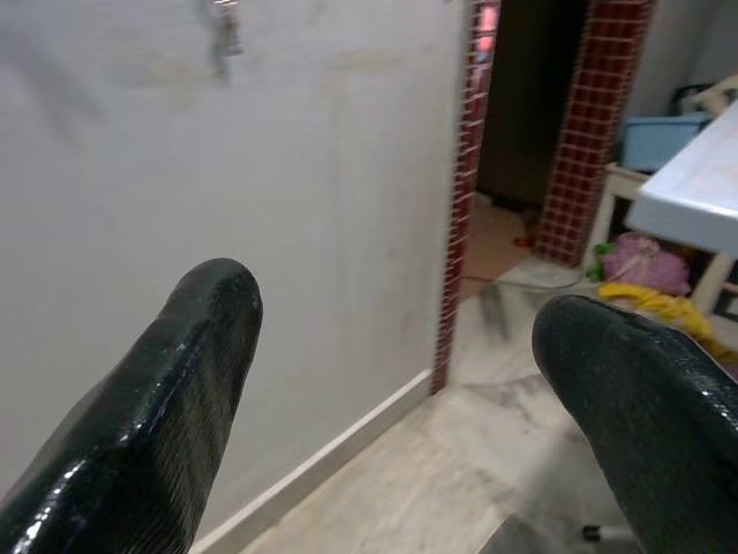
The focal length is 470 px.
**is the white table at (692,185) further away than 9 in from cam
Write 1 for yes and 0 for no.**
1

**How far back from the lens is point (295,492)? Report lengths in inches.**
37.2 in

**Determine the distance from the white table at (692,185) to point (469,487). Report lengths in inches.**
29.3 in

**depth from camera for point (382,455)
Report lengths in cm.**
107.3 cm

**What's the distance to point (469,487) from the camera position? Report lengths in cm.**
100.7 cm

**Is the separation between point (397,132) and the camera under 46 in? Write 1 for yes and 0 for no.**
1

